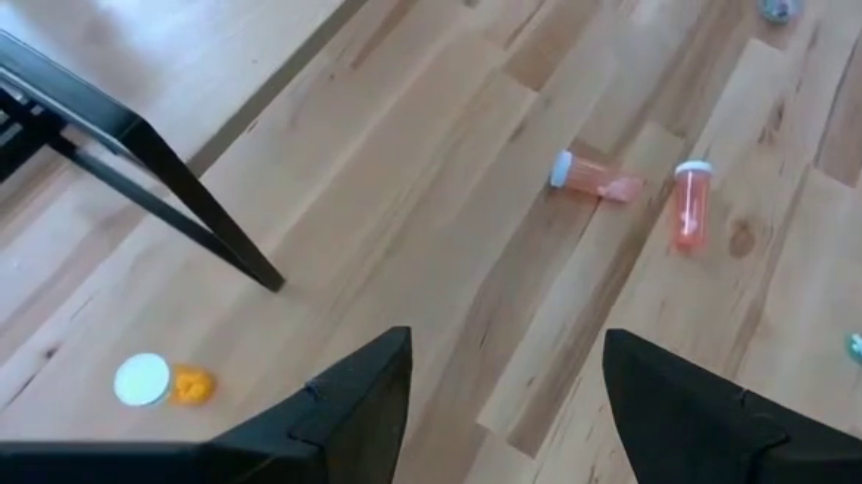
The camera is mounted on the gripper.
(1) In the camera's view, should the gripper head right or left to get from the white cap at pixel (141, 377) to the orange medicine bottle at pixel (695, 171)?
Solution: Right
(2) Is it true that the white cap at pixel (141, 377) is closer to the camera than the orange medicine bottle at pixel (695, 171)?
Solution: Yes
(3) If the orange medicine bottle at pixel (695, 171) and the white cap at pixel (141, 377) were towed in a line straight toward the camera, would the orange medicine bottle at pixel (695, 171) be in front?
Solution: No
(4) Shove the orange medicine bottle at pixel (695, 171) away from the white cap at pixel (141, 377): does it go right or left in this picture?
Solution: Right
